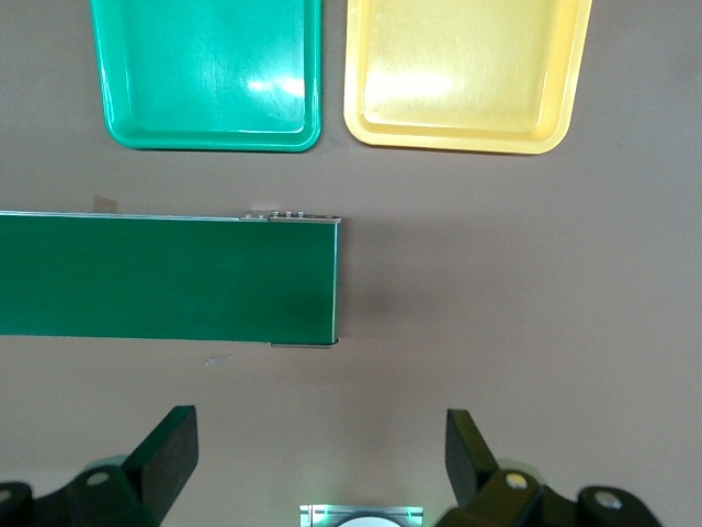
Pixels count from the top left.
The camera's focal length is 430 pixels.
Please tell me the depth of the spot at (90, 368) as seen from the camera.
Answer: ~60.7 centimetres
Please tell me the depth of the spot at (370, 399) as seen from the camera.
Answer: ~62.2 centimetres
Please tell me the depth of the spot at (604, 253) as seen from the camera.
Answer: ~56.4 centimetres
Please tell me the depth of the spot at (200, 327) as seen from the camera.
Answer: ~51.2 centimetres
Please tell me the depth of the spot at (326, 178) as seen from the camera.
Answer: ~53.7 centimetres
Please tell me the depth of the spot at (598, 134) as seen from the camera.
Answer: ~52.3 centimetres
